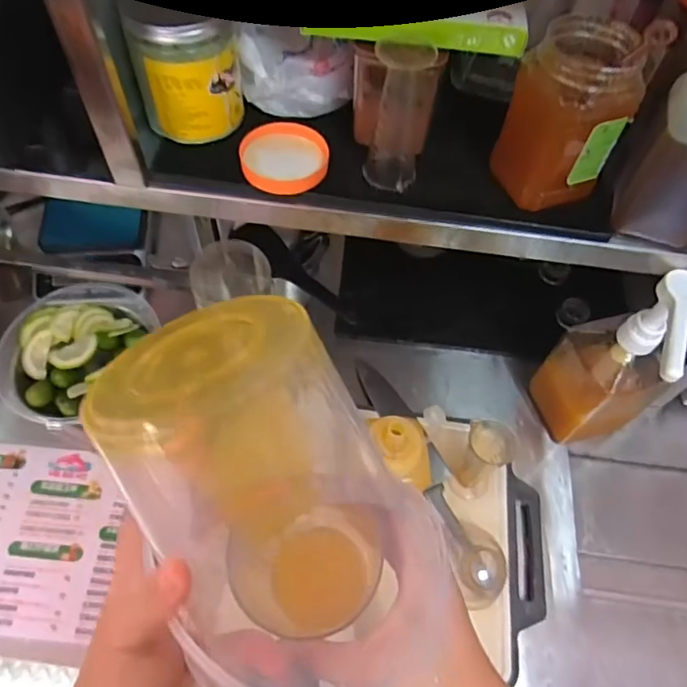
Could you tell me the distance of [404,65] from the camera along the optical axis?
460 millimetres

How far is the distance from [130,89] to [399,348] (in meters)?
0.47

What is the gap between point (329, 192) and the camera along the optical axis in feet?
1.77

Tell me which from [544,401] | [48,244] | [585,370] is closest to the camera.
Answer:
[585,370]

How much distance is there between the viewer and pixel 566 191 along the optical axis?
0.52 meters

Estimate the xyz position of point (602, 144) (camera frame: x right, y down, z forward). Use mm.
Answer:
(224, -172, 486)

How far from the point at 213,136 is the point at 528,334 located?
1.848 ft

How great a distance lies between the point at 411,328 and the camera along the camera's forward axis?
84.4cm

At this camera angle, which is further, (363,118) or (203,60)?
(363,118)

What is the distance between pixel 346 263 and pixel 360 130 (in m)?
0.34

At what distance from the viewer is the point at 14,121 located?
1.441ft

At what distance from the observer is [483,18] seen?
47.1 cm

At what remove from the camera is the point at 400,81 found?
18.79 inches

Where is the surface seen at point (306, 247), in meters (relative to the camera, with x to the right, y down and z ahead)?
(-0.050, -0.129, 0.756)

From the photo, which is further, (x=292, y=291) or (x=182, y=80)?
(x=292, y=291)

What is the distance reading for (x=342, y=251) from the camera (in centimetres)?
89.3

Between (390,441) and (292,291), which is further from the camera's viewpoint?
(292,291)

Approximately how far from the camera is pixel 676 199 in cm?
50.0

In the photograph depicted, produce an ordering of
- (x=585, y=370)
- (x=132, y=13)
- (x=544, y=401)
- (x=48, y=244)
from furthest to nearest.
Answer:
1. (x=48, y=244)
2. (x=544, y=401)
3. (x=585, y=370)
4. (x=132, y=13)

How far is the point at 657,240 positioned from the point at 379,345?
15.17 inches

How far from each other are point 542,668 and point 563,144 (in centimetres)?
55.8

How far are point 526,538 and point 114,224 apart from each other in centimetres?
71.3

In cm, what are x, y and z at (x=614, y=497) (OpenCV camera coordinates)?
(40.4, 23.0, 83.7)
